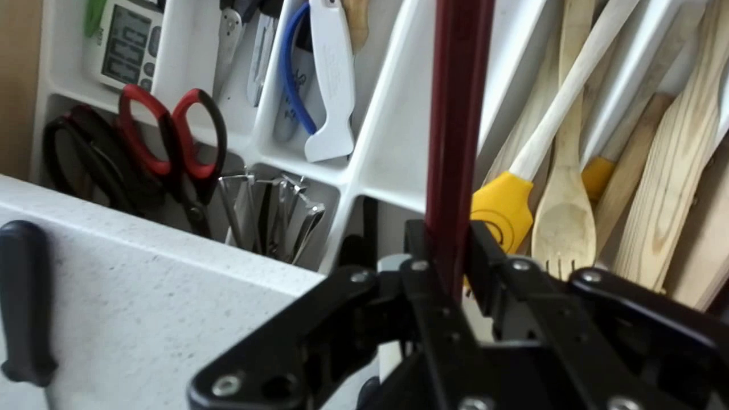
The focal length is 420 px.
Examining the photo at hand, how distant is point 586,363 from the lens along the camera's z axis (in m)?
0.080

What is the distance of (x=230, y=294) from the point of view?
0.293 meters

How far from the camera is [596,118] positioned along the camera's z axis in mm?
357

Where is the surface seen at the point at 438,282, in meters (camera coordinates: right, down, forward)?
(0.021, 0.022, 0.120)

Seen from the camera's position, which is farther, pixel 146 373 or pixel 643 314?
pixel 146 373

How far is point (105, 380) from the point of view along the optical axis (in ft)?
1.056

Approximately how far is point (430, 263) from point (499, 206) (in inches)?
9.97

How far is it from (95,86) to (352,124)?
0.235 metres

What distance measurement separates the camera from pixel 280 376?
0.281ft

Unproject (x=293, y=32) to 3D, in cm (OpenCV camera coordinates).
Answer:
(-6.1, -14.4, 34.5)

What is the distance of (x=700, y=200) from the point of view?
364 mm

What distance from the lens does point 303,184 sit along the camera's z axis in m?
0.379

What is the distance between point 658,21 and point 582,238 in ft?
0.609

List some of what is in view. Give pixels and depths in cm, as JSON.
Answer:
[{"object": "spatula", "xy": [461, 114], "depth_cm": 13.6}]

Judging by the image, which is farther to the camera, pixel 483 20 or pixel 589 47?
pixel 589 47

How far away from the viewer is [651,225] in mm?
362

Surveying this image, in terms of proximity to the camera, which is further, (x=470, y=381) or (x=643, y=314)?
(x=643, y=314)

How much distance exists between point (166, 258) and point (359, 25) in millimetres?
238
